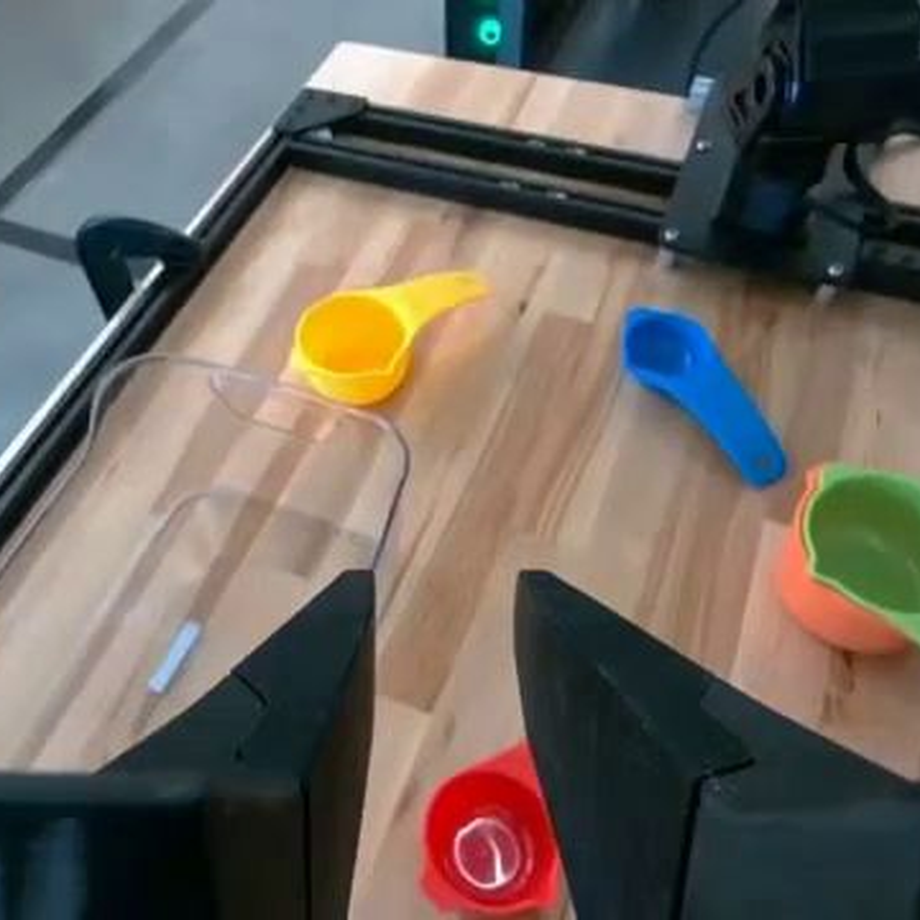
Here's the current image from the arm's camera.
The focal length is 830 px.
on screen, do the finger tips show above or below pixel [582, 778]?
Above.
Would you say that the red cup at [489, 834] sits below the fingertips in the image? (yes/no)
Yes.
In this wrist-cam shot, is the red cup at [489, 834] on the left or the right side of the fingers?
right
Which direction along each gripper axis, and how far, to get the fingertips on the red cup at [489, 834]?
0.039 metres right, 0.228 metres down and 0.197 metres forward.
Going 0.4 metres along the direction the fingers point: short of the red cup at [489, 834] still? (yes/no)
No.
